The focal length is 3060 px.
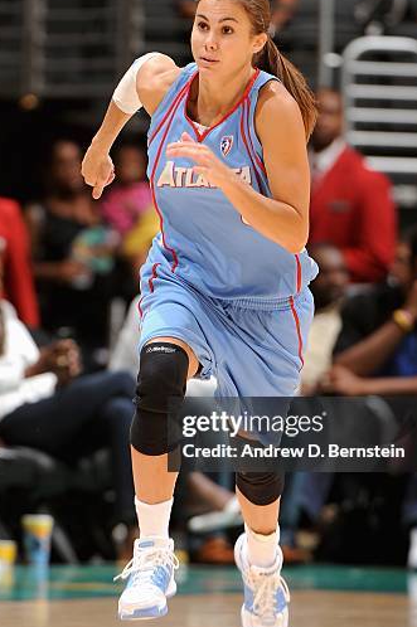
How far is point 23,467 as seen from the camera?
49.8ft

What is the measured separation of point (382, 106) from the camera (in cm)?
2215

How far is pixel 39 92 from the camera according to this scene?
21.1m

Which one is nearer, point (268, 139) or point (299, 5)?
point (268, 139)

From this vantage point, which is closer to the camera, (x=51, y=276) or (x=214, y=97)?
(x=214, y=97)

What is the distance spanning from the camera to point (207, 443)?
8767 mm

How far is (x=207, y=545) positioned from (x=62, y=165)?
3688 millimetres

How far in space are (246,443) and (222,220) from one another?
745 millimetres

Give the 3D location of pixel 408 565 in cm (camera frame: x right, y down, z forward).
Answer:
(109, 137, 1656)

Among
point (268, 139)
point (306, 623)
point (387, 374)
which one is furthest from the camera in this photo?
point (387, 374)

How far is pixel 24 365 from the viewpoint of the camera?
51.4 ft

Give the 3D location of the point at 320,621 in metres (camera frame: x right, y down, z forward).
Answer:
(0.40, 1.10, 10.91)

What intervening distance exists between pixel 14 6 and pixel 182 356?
1377cm

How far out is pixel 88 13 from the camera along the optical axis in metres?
21.7

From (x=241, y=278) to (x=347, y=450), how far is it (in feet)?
3.02

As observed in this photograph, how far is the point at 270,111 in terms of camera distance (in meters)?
8.02

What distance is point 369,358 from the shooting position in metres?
16.2

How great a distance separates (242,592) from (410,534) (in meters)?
3.18

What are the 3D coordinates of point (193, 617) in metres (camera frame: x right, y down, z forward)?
(-0.05, 1.10, 11.06)

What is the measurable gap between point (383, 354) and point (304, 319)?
24.8 ft

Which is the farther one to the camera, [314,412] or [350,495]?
[350,495]

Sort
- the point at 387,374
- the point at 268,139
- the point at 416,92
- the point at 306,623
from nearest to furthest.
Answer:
the point at 268,139, the point at 306,623, the point at 387,374, the point at 416,92

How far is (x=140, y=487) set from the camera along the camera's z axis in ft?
26.7
